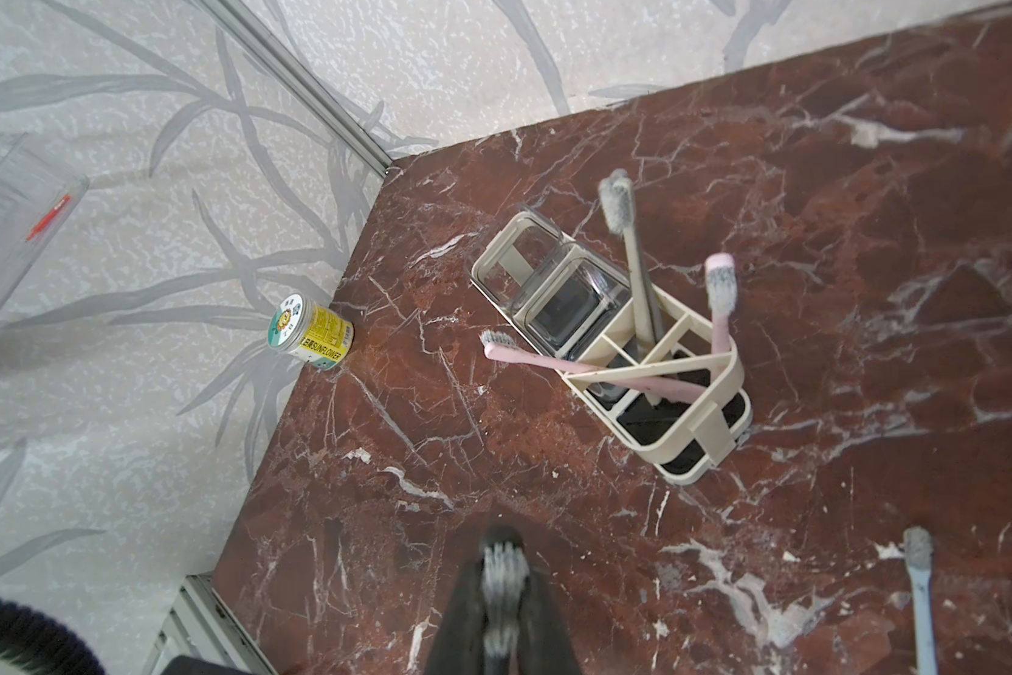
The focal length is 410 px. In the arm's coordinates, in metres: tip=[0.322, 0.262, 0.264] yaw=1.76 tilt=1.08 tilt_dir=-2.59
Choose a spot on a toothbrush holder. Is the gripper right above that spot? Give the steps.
Toothbrush holder: at (715, 429)
Going straight down, the gripper lands at: (703, 587)
Offset right in the image ≈ 0.035 m
Offset up in the image ≈ 0.079 m
Image right, in the arm's axes = (cos(yaw), sin(yaw)) = (cos(1.76), sin(1.76)) = (-0.188, 0.982)
Image up, in the arm's axes = (-sin(yaw), cos(yaw)) = (-0.982, -0.188)
Move = offset right × image right + offset up × image up = 0.035 × (-0.188, 0.982) + 0.079 × (-0.982, -0.188) = (-0.084, 0.020) m
New position = tip + move = (0.322, 0.262) + (-0.084, 0.020) = (0.238, 0.282) m
Distance to move = √((-0.084)² + 0.020²) = 0.086 m
Lined up (within 0.02 m)? 0.086 ≥ 0.02, so no
